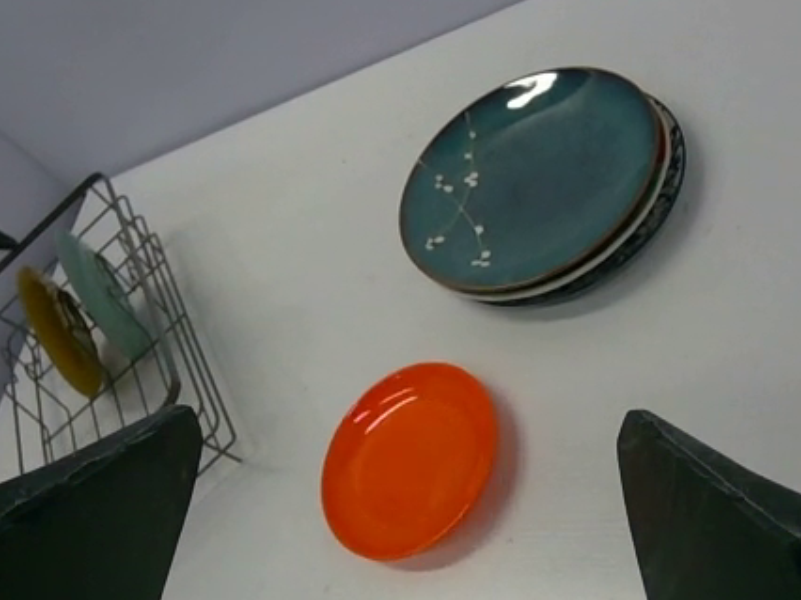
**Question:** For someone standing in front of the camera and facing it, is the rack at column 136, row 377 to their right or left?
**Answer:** right

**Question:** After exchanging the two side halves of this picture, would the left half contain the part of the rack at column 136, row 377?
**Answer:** no

